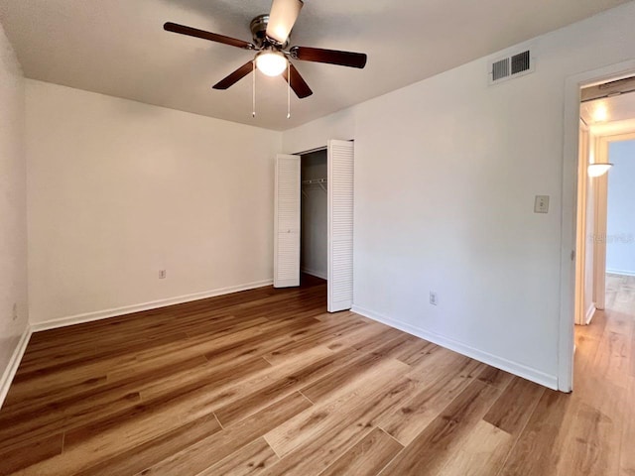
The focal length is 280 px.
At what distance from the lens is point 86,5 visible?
1778 millimetres

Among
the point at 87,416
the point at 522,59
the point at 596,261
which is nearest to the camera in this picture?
the point at 87,416

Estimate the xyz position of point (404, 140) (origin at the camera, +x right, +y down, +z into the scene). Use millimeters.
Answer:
(887, -998, 2904)

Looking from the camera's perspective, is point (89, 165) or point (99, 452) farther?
point (89, 165)

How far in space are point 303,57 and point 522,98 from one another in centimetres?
165

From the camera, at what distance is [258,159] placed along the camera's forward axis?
4.50 meters

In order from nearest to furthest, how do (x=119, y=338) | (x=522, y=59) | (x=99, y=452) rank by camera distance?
1. (x=99, y=452)
2. (x=522, y=59)
3. (x=119, y=338)

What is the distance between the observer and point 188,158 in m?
3.81

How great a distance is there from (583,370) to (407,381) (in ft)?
4.72

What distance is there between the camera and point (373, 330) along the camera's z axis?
2.98m

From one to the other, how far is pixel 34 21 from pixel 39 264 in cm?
223

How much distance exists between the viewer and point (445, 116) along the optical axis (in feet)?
8.44

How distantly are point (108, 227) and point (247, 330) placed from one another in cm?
205

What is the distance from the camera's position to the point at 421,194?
2.79 meters

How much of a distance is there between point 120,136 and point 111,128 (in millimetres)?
110

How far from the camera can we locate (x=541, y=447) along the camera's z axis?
1.51m

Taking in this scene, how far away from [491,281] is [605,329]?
1763 mm

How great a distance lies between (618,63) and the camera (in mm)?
1751

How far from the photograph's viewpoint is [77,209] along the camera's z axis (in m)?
3.12

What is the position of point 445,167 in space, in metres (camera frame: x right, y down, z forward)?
(1.17, -0.64, 2.58)

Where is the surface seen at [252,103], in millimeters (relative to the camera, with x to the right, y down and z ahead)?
(-778, -1608, 3402)

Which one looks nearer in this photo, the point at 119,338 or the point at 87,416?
the point at 87,416

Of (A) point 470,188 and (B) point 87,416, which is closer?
(B) point 87,416
